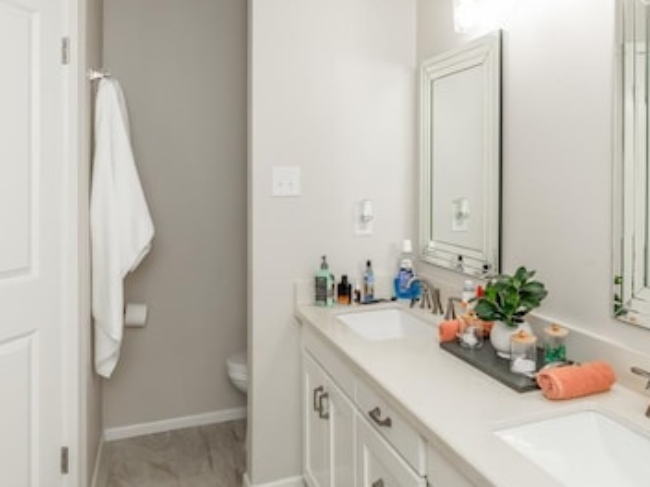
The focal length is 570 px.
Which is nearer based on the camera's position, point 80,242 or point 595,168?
point 595,168

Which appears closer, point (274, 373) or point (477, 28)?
point (477, 28)

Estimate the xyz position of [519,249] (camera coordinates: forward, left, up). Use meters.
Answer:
(1.81, -0.65, -0.02)

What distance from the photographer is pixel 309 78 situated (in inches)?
92.2

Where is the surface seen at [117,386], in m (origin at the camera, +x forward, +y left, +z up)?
(3.15, 1.05, -0.73)

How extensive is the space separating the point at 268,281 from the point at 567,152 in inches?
51.2

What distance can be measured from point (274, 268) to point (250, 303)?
17cm

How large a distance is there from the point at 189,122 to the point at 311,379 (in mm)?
1589

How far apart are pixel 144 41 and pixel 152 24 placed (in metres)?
0.10

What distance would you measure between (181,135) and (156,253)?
0.64 metres

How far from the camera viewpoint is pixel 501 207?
6.21ft

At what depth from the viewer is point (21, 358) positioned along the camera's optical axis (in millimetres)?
2038

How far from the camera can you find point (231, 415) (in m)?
3.32

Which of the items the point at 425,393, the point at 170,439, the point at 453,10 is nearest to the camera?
the point at 425,393

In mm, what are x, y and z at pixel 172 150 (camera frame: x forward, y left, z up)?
(3094, 790, 501)

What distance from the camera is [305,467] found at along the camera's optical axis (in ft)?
7.82

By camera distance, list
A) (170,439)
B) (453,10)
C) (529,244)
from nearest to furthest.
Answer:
1. (529,244)
2. (453,10)
3. (170,439)

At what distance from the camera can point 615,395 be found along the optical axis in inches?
53.0

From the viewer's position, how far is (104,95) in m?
2.38

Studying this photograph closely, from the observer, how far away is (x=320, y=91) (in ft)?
7.74

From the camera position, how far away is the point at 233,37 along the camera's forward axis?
3.13 m

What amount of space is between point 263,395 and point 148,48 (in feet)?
6.10

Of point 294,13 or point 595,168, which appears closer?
point 595,168
